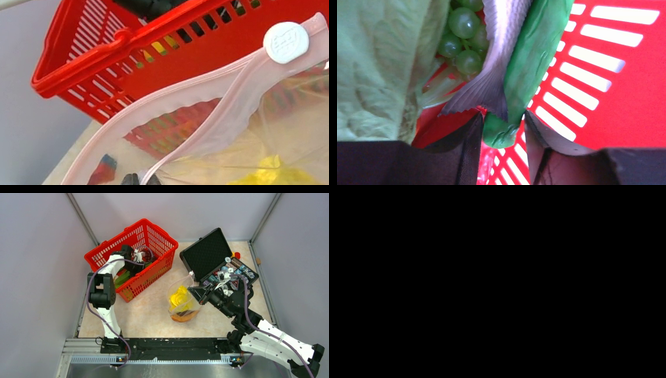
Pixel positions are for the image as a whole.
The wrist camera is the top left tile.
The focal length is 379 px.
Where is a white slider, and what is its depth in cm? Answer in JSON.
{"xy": [286, 42], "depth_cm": 14.1}
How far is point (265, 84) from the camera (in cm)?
15.0
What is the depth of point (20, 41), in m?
0.75
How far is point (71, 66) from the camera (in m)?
0.42
